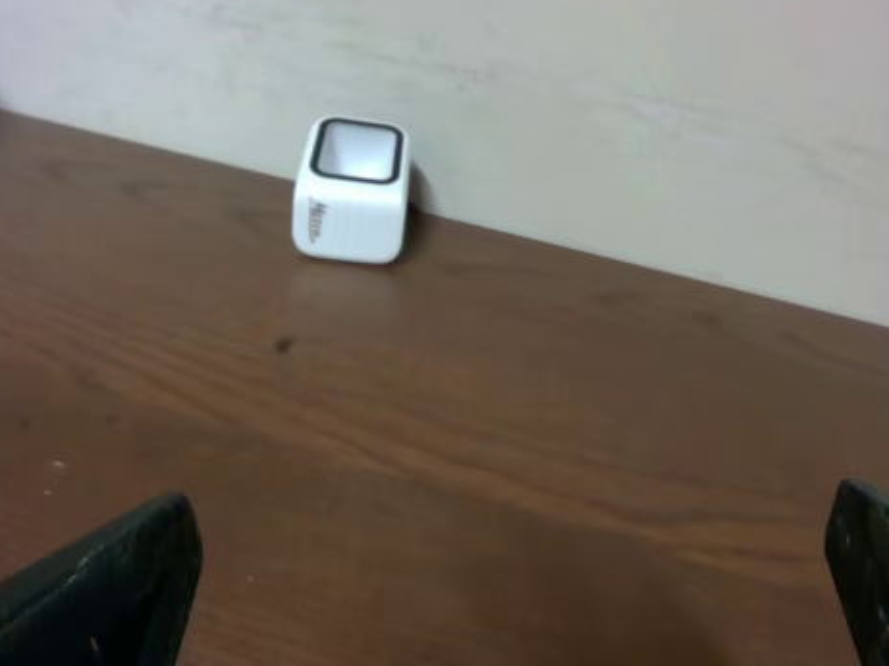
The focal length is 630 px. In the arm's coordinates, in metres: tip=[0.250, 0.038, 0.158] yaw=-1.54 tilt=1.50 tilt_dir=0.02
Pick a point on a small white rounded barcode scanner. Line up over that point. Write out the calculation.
Small white rounded barcode scanner: at (350, 192)
Going straight down, the gripper lands: below the image
Gap right in the image: about -0.111 m
Gap up in the image: about 0.407 m
Image right, in the arm's axes = (cos(yaw), sin(yaw)) = (cos(-1.54), sin(-1.54)) = (0.031, -1.000)
Image up, in the arm's axes = (-sin(yaw), cos(yaw)) = (1.000, 0.031)
Move = gap right * image right + gap up * image up = -0.111 * (0.031, -1.000) + 0.407 * (1.000, 0.031) = (0.404, 0.124) m
New position = tip + move = (0.250, 0.038) + (0.404, 0.124) = (0.654, 0.162) m
Length of the move = sqrt(0.404^2 + 0.124^2) = 0.423 m
Lined up to begin with (within 0.02 m)? 0.423 >= 0.02, so no
